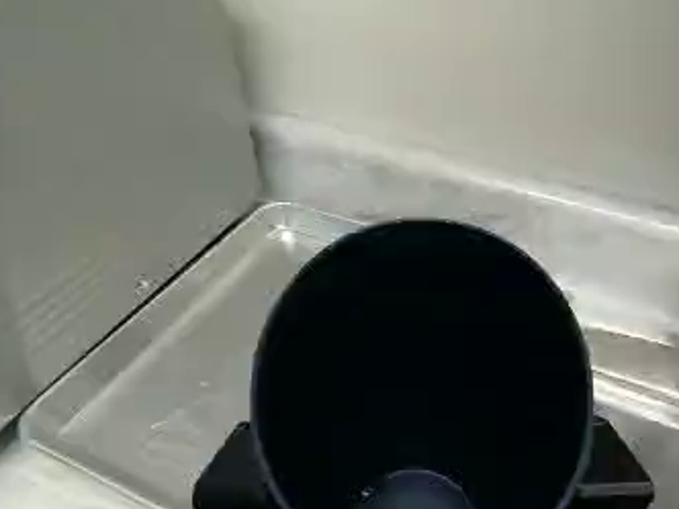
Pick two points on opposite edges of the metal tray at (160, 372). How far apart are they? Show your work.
True size ≈ 27.0 cm
Endpoints: (102, 479), (246, 218)
Apparent size = √((246 - 102)² + (479 - 218)²) = 298 px
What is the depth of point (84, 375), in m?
0.371
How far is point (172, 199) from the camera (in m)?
0.410
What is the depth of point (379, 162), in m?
0.488
